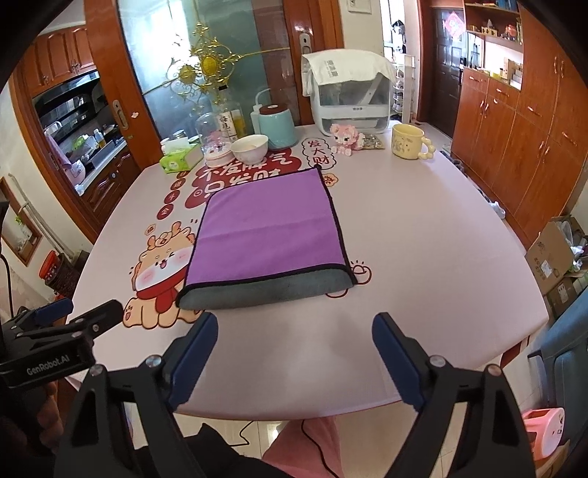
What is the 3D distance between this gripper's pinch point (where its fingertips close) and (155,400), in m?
0.09

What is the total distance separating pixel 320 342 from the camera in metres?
0.29

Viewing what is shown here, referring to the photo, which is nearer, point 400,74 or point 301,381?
point 301,381

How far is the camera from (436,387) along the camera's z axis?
0.189 ft

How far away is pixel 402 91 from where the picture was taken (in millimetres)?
2191

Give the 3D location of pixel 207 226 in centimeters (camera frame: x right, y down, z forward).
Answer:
(-19.2, -5.8, 46.6)

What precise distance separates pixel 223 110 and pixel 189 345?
2.612 ft

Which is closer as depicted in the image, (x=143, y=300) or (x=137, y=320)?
(x=137, y=320)

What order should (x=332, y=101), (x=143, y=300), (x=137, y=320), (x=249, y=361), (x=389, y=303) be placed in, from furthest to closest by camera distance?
(x=332, y=101) → (x=143, y=300) → (x=137, y=320) → (x=389, y=303) → (x=249, y=361)

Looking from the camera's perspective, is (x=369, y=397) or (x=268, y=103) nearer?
(x=369, y=397)

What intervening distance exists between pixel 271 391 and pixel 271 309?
12.4 cm

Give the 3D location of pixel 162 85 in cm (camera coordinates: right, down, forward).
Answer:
(-52.4, -66.4, 58.4)

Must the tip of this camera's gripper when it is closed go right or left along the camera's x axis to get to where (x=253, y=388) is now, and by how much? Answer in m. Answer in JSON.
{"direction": "left", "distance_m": 0.057}

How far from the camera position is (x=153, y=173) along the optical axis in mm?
744

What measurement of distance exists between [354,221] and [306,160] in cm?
27.7

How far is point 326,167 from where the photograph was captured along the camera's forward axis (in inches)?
21.99

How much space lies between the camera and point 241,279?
0.35m

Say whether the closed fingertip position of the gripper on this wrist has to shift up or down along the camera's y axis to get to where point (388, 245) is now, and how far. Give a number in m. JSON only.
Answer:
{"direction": "up", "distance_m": 0.050}

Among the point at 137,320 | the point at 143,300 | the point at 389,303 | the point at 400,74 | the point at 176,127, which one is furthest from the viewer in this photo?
the point at 400,74

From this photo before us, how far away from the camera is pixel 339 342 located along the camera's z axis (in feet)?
0.95

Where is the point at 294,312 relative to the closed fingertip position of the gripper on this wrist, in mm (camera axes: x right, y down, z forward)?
(-1, 52, 197)

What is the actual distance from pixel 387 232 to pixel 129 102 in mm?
1055

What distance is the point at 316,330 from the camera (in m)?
0.30

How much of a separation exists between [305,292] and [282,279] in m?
0.04

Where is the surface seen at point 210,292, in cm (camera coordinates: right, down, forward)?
(-13.5, 6.4, 34.2)

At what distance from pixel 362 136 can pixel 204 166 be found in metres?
0.51

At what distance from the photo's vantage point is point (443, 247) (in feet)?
1.17
